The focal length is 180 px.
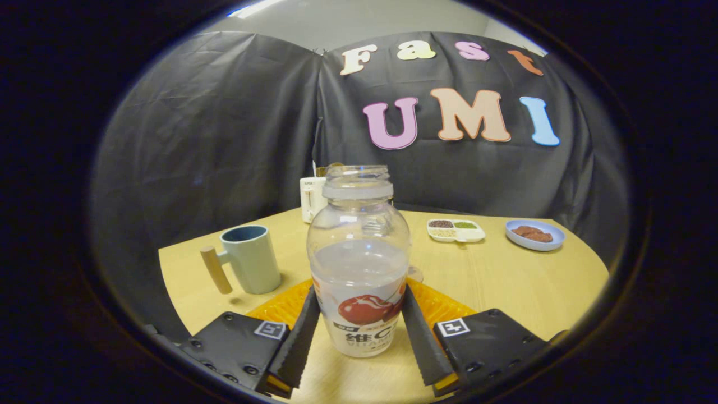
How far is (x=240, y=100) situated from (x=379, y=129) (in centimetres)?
84.0

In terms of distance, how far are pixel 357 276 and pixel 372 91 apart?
1.07 m

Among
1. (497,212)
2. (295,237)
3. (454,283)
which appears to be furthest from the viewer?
(497,212)

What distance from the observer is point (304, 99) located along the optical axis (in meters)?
0.98

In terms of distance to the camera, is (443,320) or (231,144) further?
(231,144)

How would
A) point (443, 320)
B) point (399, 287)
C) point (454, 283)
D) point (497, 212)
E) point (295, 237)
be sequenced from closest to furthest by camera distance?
point (443, 320) < point (399, 287) < point (454, 283) < point (295, 237) < point (497, 212)

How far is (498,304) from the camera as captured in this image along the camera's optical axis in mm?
160

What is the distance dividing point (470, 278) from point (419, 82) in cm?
94.6

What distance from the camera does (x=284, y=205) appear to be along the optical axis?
1024mm

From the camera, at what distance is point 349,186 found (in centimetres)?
9.5

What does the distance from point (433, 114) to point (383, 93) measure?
12.25 inches

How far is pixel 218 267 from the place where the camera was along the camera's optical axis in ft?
0.58

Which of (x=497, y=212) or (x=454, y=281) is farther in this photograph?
(x=497, y=212)

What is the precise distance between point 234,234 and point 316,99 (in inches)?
47.29

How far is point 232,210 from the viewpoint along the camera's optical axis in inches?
31.03

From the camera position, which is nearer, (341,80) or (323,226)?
(323,226)

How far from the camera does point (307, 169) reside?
1092mm

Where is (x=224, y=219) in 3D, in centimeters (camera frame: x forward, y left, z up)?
(75.8, 72.9, -6.2)

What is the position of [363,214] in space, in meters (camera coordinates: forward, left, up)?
(0.099, 0.000, -0.003)

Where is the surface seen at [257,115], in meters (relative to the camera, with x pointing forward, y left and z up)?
(0.792, 0.611, 0.615)

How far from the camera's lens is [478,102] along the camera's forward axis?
557mm

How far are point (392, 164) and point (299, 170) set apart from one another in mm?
567

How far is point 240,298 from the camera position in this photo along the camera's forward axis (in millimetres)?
204
